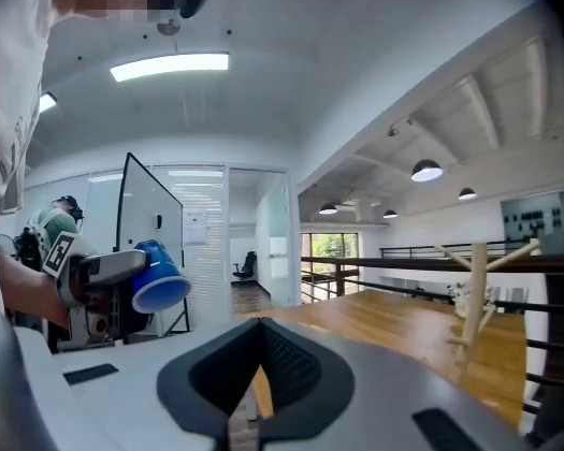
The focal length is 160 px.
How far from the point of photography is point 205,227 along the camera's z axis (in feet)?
6.722

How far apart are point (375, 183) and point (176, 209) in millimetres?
6564

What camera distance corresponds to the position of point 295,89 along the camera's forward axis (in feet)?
7.737

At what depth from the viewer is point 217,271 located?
1987 millimetres

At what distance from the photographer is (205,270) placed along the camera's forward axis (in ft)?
6.340

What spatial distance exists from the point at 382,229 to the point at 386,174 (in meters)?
2.973

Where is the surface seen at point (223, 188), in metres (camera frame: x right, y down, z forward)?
(-0.830, -0.548, 2.252)

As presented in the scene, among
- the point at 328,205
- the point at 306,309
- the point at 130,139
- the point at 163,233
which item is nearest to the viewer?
the point at 306,309

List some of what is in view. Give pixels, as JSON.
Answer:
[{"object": "mug tree", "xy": [475, 290]}]

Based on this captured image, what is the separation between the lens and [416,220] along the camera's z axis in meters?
5.695

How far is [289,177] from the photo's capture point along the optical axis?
262.9cm

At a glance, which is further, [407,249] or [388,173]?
[407,249]

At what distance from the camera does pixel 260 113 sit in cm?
269.0

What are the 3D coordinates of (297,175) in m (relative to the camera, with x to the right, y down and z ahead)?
(0.255, -0.829, 2.678)

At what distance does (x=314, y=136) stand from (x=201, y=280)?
2.517m

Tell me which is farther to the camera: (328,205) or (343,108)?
(328,205)

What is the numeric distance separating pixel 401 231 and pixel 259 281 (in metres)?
6.266

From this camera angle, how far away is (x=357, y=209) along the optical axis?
5384mm
